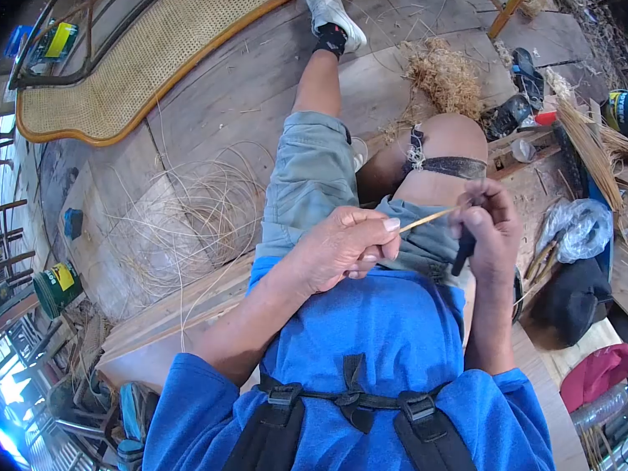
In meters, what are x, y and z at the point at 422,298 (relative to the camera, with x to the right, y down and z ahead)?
(0.131, 0.076, 0.284)

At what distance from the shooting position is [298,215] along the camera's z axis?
390 mm

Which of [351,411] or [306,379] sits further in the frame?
[306,379]

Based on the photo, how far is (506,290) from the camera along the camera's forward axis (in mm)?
220

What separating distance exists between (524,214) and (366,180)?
0.35m

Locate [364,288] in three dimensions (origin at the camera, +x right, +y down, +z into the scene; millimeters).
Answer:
(56, 60, 279)

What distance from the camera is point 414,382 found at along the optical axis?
203 millimetres

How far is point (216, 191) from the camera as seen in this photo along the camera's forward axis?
2.537 feet

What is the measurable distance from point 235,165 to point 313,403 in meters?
0.71

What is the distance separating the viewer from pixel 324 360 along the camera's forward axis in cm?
22.9

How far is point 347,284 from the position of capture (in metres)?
0.28

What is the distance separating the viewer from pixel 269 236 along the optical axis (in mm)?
415

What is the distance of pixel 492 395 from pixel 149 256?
3.714ft

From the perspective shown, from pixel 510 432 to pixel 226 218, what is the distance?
0.84 metres

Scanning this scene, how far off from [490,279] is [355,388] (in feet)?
0.59

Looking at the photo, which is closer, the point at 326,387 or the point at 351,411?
the point at 351,411

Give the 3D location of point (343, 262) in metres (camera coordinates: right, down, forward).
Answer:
(0.026, 0.024, 0.227)

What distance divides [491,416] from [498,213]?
8.61 inches

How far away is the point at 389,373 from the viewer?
0.22 meters

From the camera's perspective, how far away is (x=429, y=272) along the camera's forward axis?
32.7cm
